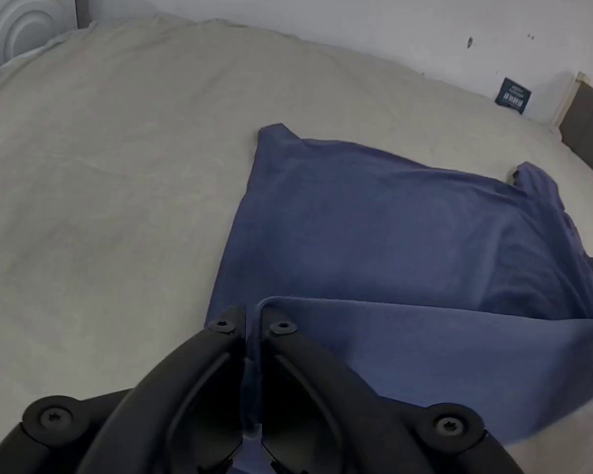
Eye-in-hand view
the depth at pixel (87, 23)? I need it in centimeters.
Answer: roughly 59.0 cm
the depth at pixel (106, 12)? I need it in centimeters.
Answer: roughly 57.8 cm
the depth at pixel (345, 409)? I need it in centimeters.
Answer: roughly 5.8 cm
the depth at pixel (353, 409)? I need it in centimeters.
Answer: roughly 5.8 cm
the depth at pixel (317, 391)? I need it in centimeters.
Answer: roughly 6.5 cm
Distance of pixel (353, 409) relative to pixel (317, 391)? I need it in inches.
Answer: roughly 0.4 in
